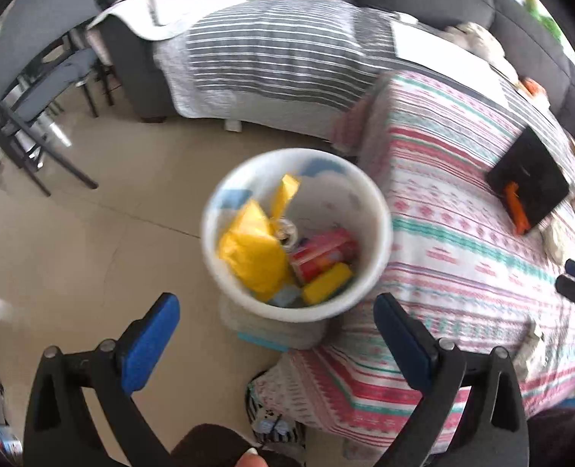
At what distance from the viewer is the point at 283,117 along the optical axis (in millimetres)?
564

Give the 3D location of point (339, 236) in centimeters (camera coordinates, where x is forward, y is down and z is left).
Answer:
(28.2, 0.4, -6.4)

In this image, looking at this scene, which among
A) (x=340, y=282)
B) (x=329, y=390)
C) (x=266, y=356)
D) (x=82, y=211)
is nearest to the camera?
(x=329, y=390)

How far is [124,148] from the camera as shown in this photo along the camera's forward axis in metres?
0.688

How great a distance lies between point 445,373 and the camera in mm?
52

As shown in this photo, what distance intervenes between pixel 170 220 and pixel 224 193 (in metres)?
0.402

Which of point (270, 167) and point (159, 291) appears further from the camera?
point (159, 291)

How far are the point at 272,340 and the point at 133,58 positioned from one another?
2.712 ft

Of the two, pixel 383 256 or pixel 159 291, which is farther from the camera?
pixel 159 291

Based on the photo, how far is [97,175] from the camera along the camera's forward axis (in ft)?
2.096

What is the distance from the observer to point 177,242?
1.765 feet

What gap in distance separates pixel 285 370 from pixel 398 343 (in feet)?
0.964

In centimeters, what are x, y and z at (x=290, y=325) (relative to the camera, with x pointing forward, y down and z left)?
(34.4, 14.4, -0.6)

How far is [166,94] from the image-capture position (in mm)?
560

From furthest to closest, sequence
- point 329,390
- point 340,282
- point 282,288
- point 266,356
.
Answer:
point 266,356, point 282,288, point 340,282, point 329,390

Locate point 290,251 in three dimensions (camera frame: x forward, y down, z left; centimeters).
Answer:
(28.6, 2.2, -0.3)

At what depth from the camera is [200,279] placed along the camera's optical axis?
19.79 inches

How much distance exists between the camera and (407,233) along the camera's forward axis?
0.684 feet

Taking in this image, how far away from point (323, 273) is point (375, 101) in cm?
33.8

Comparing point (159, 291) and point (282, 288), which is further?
point (159, 291)

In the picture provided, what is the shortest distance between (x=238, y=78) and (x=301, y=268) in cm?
49.2

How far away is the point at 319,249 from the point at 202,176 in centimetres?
47.9

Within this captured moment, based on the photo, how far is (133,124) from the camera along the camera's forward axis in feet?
2.440
